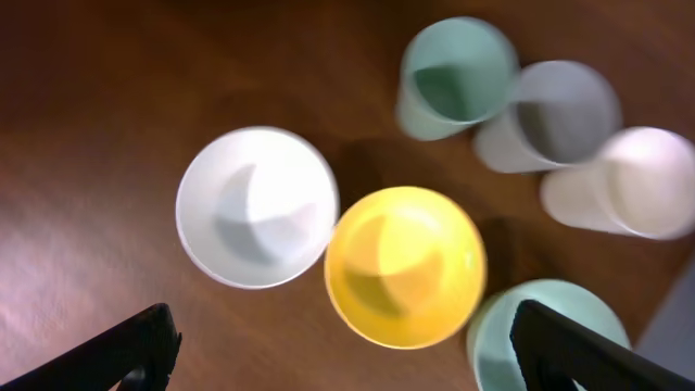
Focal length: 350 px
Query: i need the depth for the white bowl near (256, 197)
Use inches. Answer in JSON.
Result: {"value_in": 12.1}
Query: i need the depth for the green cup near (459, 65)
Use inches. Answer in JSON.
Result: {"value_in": 11.4}
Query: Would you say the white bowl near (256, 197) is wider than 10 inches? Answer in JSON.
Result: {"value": false}
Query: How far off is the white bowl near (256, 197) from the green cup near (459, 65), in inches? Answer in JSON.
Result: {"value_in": 8.0}
